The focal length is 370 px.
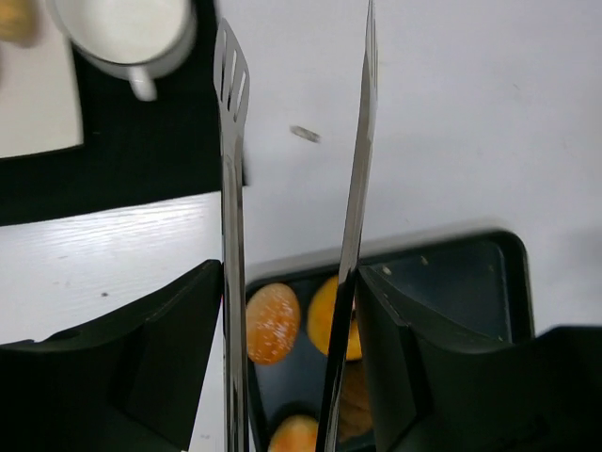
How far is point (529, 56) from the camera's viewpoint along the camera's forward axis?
424 mm

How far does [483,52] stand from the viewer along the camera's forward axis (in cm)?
41.3

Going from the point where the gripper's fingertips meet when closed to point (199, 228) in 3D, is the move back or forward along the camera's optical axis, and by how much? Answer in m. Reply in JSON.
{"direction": "forward", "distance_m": 0.222}

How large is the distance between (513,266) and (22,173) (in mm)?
519

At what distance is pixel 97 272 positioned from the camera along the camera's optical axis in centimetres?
35.6

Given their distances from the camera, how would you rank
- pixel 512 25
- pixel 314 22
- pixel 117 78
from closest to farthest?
1. pixel 117 78
2. pixel 314 22
3. pixel 512 25

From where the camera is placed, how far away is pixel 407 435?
0.249 feet

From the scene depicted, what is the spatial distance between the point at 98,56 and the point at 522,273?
0.480 m

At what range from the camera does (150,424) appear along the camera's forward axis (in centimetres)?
8.3

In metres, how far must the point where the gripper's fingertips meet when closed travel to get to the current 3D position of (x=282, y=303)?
0.207

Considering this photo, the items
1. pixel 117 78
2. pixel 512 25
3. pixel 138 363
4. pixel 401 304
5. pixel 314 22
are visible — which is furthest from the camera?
pixel 512 25

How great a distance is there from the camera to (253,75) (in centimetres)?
36.9

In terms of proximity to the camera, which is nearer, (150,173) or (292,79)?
(150,173)

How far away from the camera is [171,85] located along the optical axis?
345 mm

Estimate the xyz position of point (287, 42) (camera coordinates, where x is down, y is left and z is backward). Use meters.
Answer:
(-0.189, 0.014, -0.373)

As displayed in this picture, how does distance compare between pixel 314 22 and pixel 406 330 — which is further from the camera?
pixel 314 22

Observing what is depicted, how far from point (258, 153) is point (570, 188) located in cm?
38.2

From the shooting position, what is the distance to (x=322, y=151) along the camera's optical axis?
388 millimetres

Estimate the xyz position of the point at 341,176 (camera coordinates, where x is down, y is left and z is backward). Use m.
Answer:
(-0.056, -0.043, -0.394)

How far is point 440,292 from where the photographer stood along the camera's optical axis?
425mm

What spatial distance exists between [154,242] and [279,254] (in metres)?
0.125

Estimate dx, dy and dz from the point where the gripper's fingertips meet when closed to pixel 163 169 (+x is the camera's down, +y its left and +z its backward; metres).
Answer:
(-0.073, 0.125, -0.201)

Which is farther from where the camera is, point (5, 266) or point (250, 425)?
point (250, 425)

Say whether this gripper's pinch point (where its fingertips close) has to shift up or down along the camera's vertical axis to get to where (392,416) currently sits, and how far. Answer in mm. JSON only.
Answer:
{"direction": "down", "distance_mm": 26}

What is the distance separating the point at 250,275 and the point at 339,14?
28.5 centimetres

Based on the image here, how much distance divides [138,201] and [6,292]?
149 millimetres

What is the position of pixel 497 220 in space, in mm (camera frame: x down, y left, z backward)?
(-10, -231, -433)
